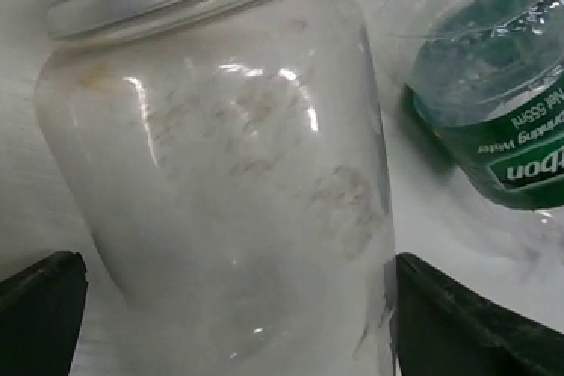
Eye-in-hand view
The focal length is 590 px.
Would a small leftward step of the gripper, as seen by the wrist camera, shrink its side-to-side gap to the green label near <557, 138>?
No
From the camera's view, if the gripper moved a little leftward, would the space between it and the green label near <557, 138> get smaller or larger?
Larger
